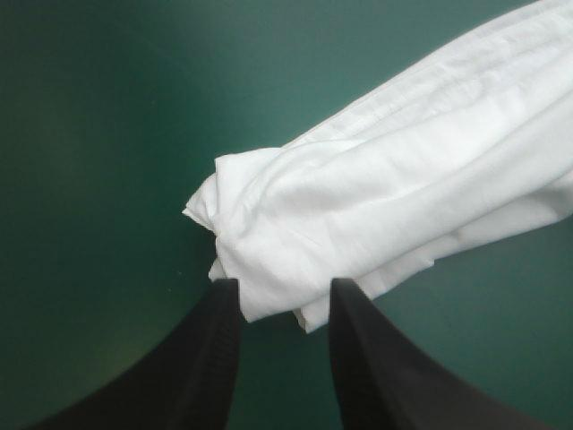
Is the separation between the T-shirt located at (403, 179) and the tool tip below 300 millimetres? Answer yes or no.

Yes.

